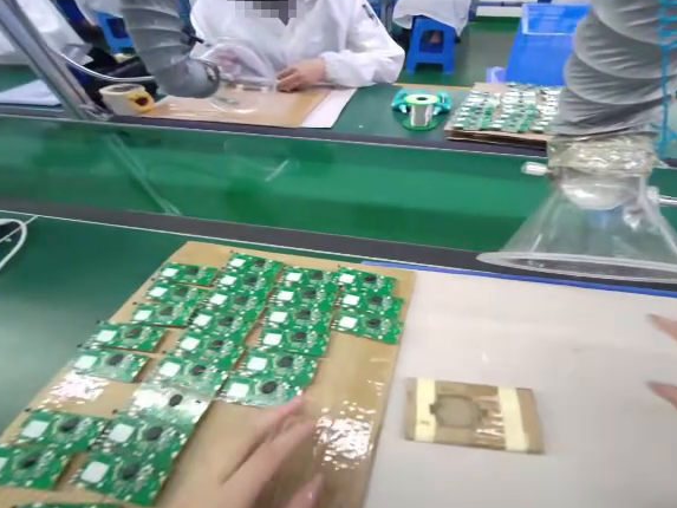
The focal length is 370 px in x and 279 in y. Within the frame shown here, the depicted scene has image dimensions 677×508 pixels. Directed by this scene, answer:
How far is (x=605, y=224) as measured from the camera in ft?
1.039

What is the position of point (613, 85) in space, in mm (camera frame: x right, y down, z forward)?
(188, -153, 219)

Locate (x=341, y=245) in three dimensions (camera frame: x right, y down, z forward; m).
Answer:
(0.004, -0.015, 0.468)

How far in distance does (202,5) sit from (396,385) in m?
1.233

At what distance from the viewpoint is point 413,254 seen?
45.0 centimetres

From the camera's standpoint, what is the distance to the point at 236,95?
2.817ft

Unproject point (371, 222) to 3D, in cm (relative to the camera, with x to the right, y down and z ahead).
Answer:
(7.5, -9.5, 81.8)

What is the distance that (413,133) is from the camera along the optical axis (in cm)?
75.6

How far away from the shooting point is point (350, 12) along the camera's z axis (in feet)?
2.681

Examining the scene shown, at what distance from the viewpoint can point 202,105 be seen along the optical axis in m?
0.846

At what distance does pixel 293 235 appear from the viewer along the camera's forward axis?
483 mm

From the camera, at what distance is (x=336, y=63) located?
33.89 inches

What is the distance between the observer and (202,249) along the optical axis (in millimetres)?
492

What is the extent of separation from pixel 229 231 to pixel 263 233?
0.143ft

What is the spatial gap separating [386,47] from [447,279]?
35.76 inches
